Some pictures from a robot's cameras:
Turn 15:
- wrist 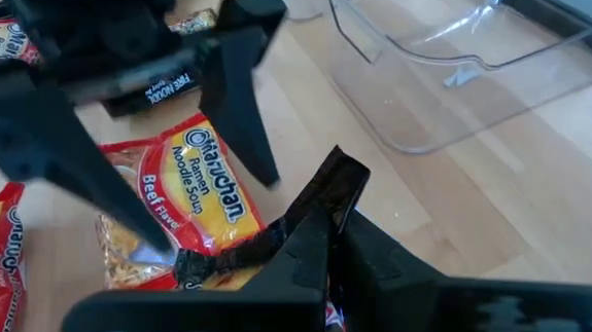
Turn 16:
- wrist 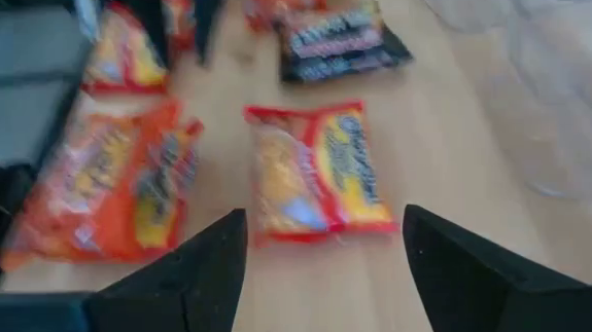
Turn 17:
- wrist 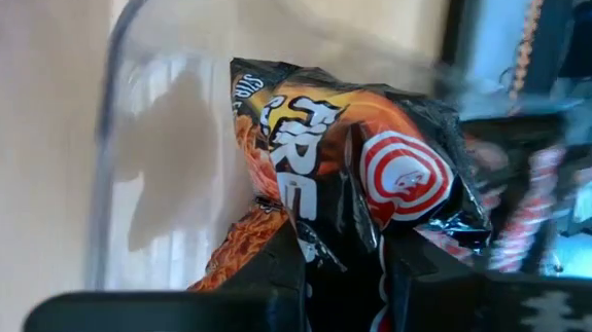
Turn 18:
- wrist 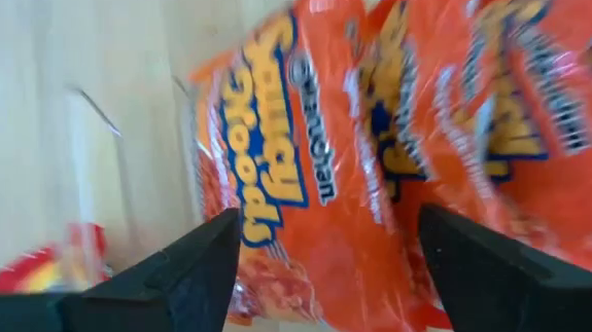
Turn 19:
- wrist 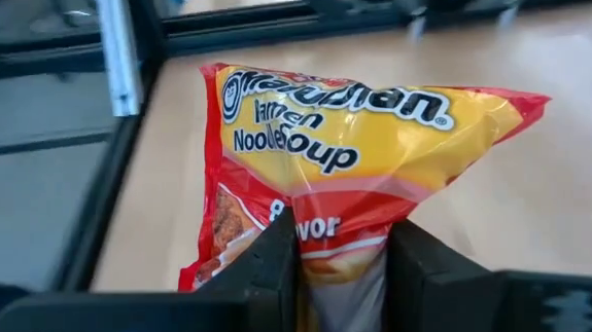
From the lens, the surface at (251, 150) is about 11cm away.
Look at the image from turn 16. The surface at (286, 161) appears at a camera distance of 28cm.
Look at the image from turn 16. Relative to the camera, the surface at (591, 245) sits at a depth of 26cm.
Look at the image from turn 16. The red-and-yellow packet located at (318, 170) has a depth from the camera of 28cm.
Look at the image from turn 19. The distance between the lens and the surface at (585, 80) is 29cm.
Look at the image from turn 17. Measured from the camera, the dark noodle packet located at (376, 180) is 8cm away.
